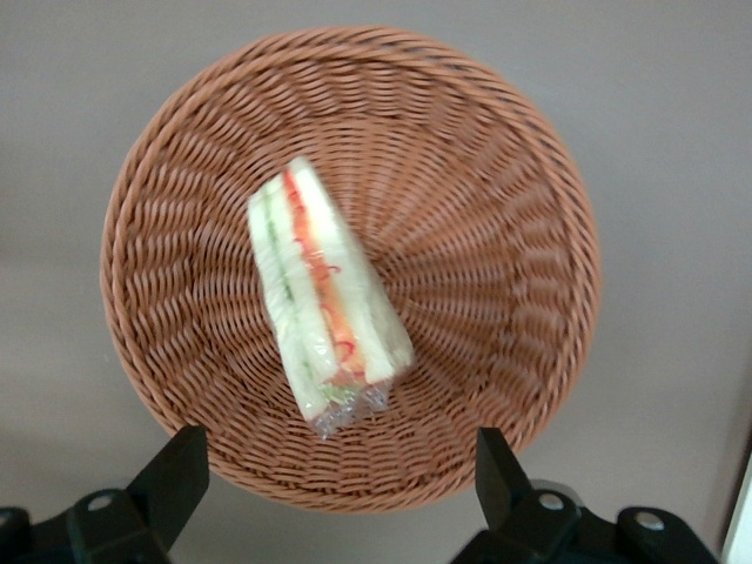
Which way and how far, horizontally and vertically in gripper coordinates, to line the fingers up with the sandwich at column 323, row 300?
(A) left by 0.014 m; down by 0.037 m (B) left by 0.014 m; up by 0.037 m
(B)
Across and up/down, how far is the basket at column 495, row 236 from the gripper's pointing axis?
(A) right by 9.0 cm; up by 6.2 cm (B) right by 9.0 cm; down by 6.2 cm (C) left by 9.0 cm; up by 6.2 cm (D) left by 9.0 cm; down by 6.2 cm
(A)
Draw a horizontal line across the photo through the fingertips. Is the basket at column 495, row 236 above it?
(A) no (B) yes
(B)
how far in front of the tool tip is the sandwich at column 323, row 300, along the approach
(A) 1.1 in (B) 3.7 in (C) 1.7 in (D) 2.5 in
(D)
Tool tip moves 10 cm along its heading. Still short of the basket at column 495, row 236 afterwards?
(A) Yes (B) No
(A)
